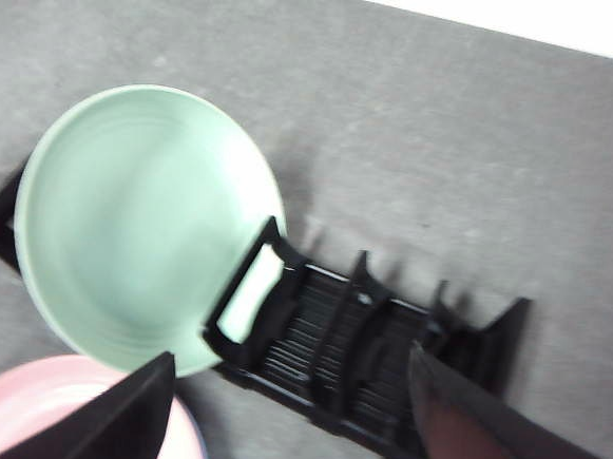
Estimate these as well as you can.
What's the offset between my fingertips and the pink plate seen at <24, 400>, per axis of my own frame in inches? 8.0 inches to the left, 6.5 inches down and 7.7 inches forward to reach the pink plate seen at <24, 400>.
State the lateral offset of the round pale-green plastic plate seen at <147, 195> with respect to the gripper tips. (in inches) Close to 4.1 inches to the left.
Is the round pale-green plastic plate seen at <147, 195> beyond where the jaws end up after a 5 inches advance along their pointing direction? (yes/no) yes
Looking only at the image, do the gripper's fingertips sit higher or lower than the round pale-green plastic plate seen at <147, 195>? In the image, the gripper's fingertips appear lower than the round pale-green plastic plate seen at <147, 195>.
